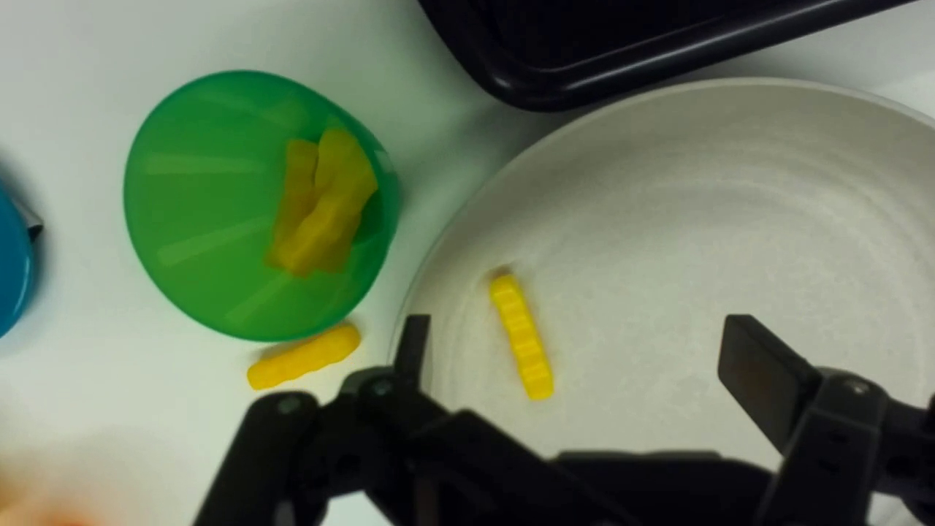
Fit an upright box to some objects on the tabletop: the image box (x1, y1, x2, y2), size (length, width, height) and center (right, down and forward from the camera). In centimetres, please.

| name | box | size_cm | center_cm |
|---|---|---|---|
| green plastic bowl | [124, 71, 400, 341] | [7.5, 7.5, 7.9] | [-5.9, -2.2, 19.3] |

